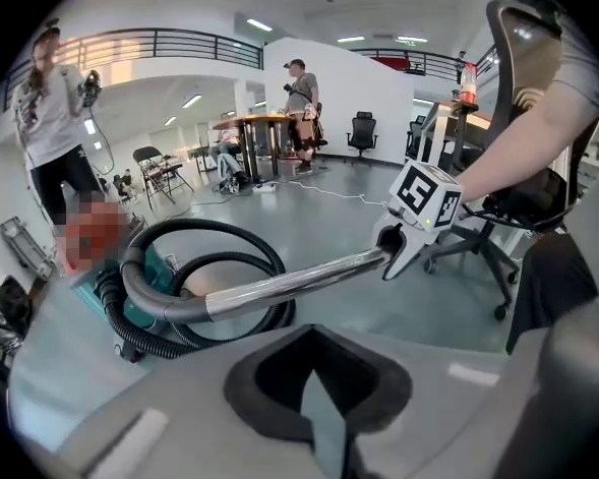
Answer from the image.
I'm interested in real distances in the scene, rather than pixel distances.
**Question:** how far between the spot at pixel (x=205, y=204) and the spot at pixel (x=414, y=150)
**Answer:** 2.85 meters.

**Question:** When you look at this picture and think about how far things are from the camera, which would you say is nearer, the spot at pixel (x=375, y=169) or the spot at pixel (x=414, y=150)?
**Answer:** The spot at pixel (x=414, y=150).

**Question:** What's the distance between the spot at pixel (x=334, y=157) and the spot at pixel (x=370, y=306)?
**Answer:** 3.90 meters.

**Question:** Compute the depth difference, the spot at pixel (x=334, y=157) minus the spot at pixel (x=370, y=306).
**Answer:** 3.11 meters.

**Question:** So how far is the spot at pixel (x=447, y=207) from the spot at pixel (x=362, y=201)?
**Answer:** 1.04 meters.

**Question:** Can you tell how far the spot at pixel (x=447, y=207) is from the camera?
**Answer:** 0.16 meters.

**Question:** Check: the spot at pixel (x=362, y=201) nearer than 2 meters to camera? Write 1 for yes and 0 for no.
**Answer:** 1

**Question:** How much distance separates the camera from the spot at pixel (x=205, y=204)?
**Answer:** 1.31 meters.

